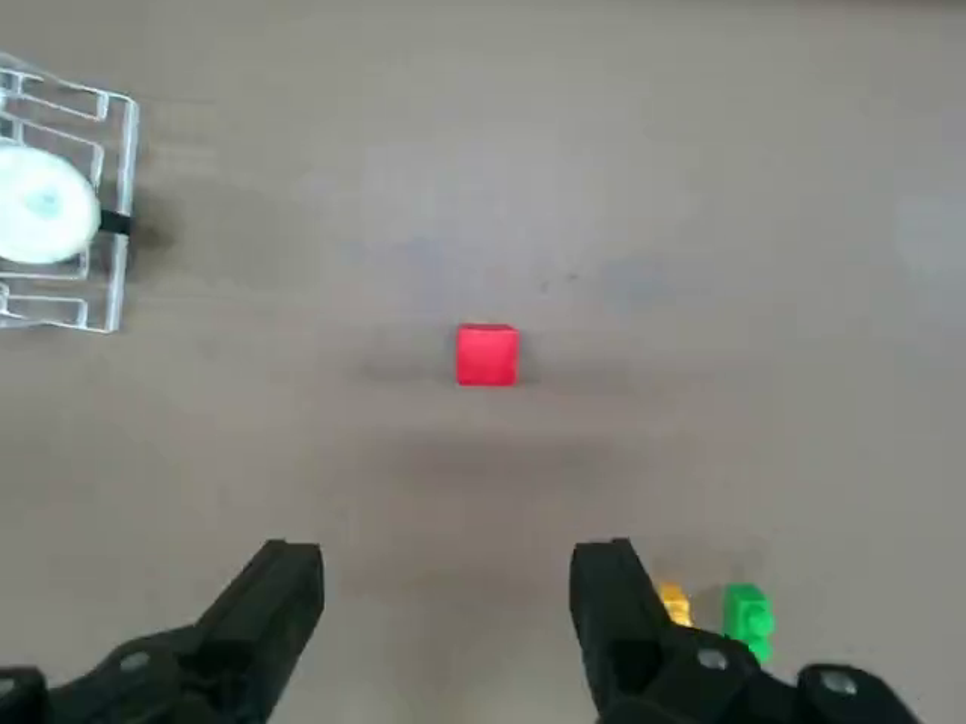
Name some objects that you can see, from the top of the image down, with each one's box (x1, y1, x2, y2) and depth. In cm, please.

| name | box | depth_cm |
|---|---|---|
| white round lid | [0, 143, 101, 264] | 45.0 |
| red cube | [456, 324, 519, 386] | 49.0 |
| yellow toy block | [658, 582, 693, 627] | 61.1 |
| green toy block | [723, 584, 776, 664] | 60.2 |

